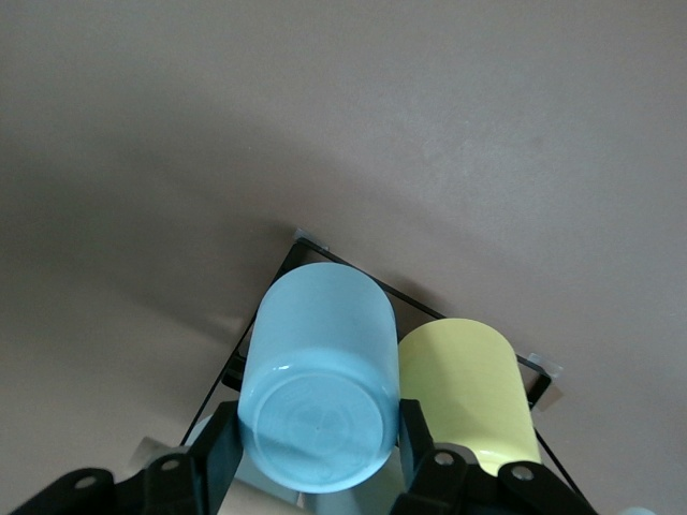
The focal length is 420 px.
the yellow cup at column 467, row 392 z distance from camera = 20.1 centimeters.
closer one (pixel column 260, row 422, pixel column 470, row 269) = Pixel column 260, row 422.
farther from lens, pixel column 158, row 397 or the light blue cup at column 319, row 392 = Pixel column 158, row 397.
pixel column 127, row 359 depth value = 33.0 centimeters.
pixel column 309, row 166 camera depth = 29.3 centimeters.
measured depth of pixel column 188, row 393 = 33.8 centimeters.
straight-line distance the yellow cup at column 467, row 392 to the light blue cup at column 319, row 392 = 9.1 centimeters.
